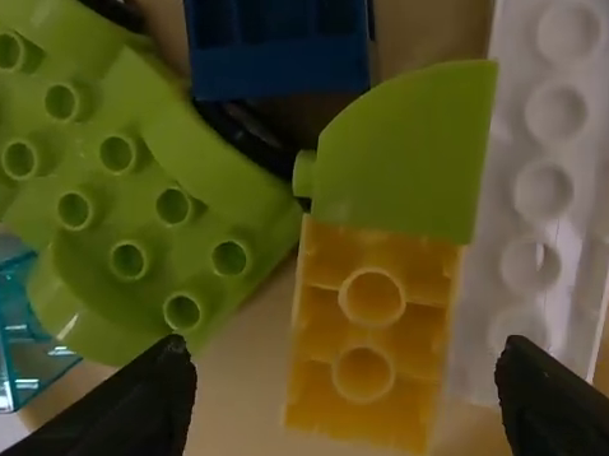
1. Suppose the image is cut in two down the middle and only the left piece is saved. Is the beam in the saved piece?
no
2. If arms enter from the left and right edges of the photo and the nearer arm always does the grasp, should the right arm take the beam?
yes
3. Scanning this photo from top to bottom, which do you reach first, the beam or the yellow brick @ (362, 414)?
the beam
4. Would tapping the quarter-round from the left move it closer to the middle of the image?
no
